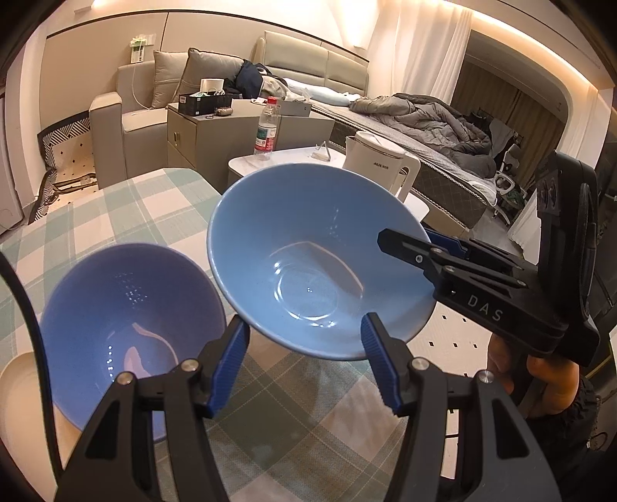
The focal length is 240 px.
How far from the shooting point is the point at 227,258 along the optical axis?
14.9cm

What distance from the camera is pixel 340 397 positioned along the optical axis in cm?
21.6

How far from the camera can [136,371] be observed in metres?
0.160

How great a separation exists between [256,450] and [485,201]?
1422 mm

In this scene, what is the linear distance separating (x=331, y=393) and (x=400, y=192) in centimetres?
56.8

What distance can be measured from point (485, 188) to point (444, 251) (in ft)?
4.404

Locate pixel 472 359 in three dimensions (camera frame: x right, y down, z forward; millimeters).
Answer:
(757, 467, 804)

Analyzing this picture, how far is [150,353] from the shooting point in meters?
0.177

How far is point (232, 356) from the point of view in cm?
9.1

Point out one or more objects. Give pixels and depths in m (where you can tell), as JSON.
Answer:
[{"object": "cream plate", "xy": [15, 390]}, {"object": "checked table", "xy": [154, 216], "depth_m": 0.334}, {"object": "darker blue bowl", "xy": [127, 328], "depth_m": 0.177}]

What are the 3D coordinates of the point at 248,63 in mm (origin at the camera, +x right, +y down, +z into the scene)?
(-408, -1373, 1233)

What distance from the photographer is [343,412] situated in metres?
0.203

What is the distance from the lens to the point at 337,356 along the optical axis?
0.106m

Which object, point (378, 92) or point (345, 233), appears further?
point (378, 92)

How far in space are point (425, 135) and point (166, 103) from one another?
202.9 centimetres

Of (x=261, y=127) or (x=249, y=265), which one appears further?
(x=261, y=127)

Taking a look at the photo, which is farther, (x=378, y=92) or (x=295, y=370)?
(x=378, y=92)

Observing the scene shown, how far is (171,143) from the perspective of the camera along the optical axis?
34.46 inches
